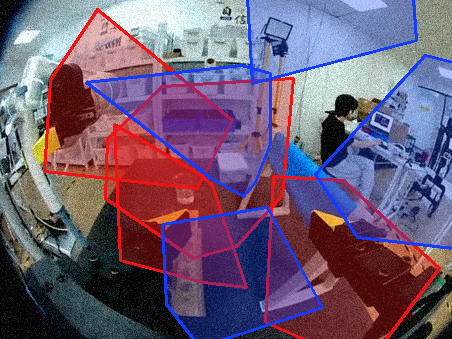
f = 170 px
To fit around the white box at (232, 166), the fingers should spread one hundred ten millimetres.
